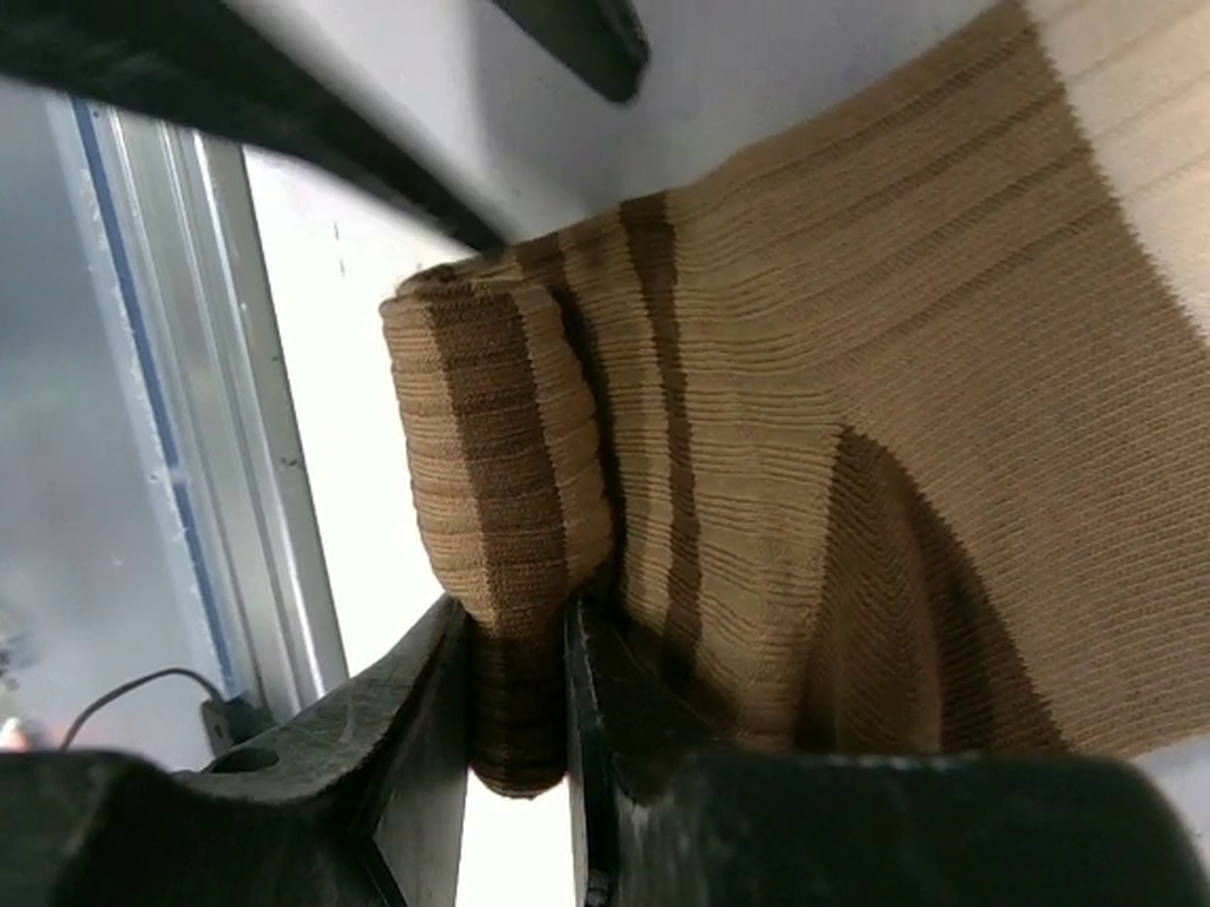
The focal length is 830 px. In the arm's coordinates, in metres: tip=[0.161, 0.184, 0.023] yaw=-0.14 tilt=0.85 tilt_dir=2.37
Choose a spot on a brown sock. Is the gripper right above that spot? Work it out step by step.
Brown sock: pixel (859, 392)
Where the gripper would land: (579, 575)
Gap right in the picture ≈ 0.055 m
Gap up in the picture ≈ 0.050 m
Picture right, in the arm's axes = (cos(yaw), sin(yaw)) = (cos(-0.14), sin(-0.14)) = (0.990, -0.140)
Picture up, in the arm's axes = (-sin(yaw), cos(yaw)) = (0.140, 0.990)
Move = gap right · picture right + gap up · picture up = 0.055 · (0.990, -0.140) + 0.050 · (0.140, 0.990) = (0.061, 0.042) m
New position = tip + move = (0.161, 0.184) + (0.061, 0.042) = (0.222, 0.226) m
Length of the move = √(0.061² + 0.042²) = 0.074 m
Lined up (within 0.02 m)? 0.074 ≥ 0.02, so no
